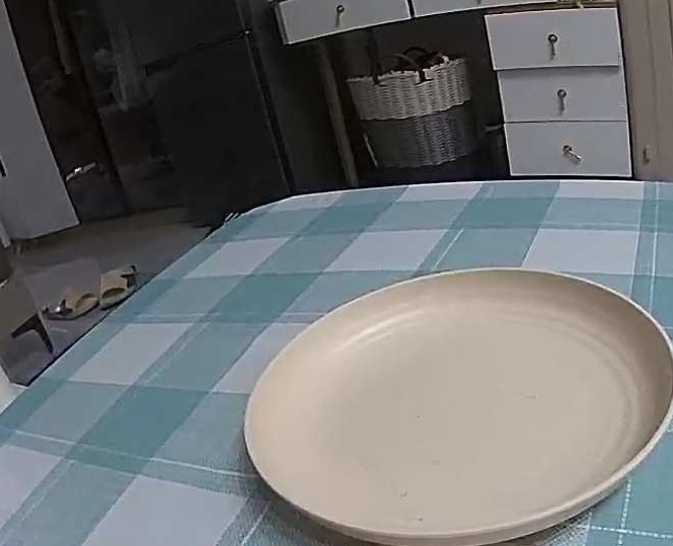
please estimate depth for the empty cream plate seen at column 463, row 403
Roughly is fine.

Roughly 28 cm

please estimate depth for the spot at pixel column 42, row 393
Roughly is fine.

Roughly 44 cm

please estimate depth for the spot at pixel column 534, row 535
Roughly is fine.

Roughly 21 cm

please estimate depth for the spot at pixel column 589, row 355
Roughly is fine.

Roughly 29 cm

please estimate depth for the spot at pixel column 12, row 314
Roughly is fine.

Roughly 162 cm

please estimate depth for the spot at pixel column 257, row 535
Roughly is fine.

Roughly 25 cm

